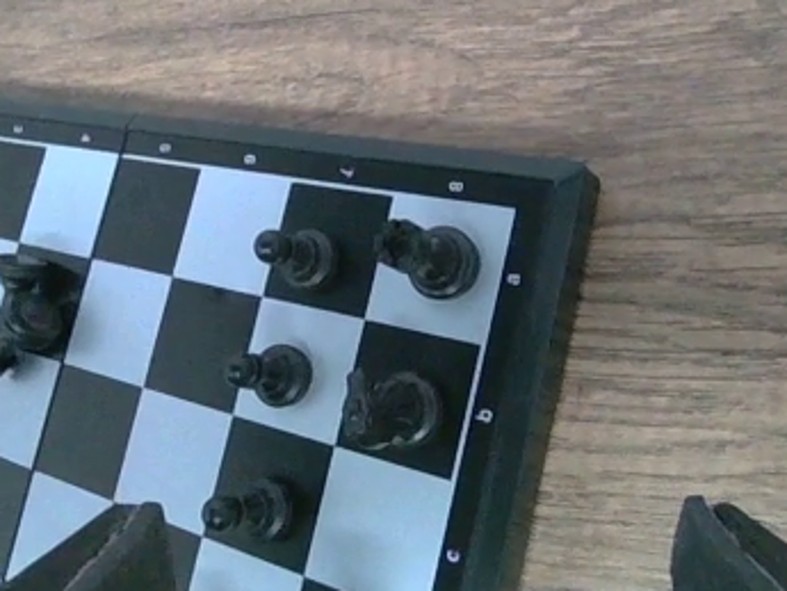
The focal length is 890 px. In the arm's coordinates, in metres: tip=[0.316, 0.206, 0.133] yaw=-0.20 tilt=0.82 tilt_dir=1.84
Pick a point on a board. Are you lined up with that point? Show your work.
Board: pixel (407, 539)
Going straight down, the gripper lands at: (650, 524)
Gap right in the image ≈ -0.051 m
Gap up in the image ≈ -0.004 m
Image right, in the arm's axes = (cos(yaw), sin(yaw)) = (cos(-0.20), sin(-0.20)) = (0.980, -0.199)
Image up, in the arm's axes = (-sin(yaw), cos(yaw)) = (0.199, 0.980)
Move = gap right · image right + gap up · image up = -0.051 · (0.980, -0.199) + (-0.004) · (0.199, 0.980) = (-0.051, 0.006) m
Target = tip + move = (0.316, 0.206) + (-0.051, 0.006) = (0.265, 0.212) m
Distance to move = √((-0.051)² + 0.006²) = 0.051 m
Lined up (within 0.02 m)? 0.051 ≥ 0.02, so no
